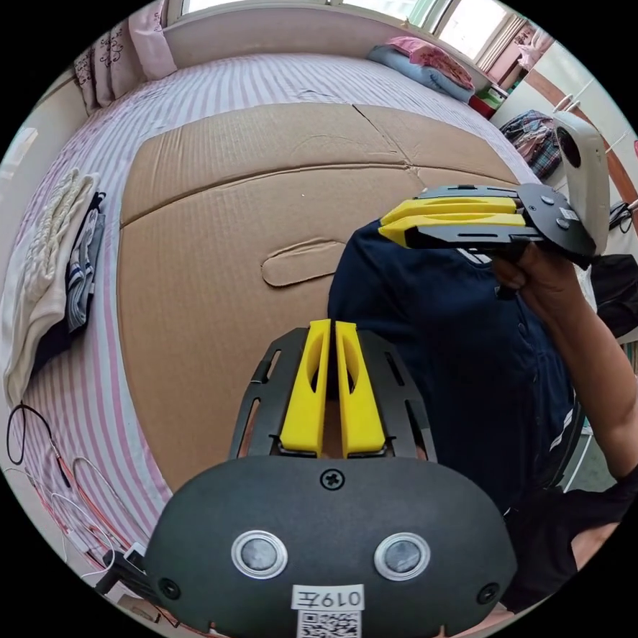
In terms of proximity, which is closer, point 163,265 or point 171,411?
point 171,411

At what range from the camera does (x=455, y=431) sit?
19.6cm

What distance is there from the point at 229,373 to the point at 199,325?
5.8cm

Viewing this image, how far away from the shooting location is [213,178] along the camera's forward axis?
0.224 meters

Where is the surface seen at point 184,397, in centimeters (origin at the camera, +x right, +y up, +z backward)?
(-13.7, -7.8, -17.0)

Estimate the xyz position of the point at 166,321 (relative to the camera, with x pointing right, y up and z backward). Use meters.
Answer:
(-0.164, -0.002, -0.183)

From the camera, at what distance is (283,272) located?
8.34 inches

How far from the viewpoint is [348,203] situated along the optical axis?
0.813ft

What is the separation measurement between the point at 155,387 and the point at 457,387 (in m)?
0.349

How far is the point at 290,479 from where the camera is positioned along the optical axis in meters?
0.046

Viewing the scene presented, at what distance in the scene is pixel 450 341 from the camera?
0.725ft

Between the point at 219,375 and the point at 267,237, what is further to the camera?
the point at 267,237

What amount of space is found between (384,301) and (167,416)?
26.6 cm

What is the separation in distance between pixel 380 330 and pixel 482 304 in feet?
0.605

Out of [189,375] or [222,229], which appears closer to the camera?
[189,375]

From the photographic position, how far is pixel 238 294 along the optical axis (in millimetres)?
201

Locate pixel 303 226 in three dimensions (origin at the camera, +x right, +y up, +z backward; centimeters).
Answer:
(-2.0, 11.1, -22.9)

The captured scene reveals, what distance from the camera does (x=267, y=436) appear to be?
0.208 ft

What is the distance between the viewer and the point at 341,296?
0.213 m

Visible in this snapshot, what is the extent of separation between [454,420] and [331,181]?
0.362 meters

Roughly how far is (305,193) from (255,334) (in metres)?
0.193
